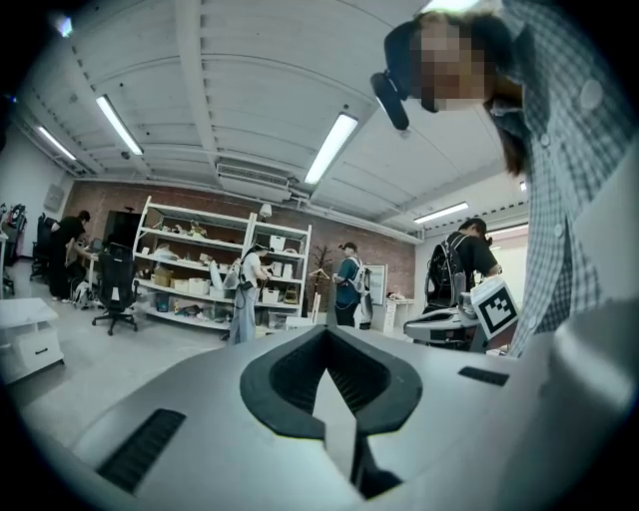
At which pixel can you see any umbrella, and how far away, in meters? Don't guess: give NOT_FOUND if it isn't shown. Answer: NOT_FOUND
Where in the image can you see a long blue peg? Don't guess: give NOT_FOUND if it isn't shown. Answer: NOT_FOUND
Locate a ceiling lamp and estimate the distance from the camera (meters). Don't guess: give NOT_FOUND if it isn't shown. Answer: (330, 147), 1.4 m
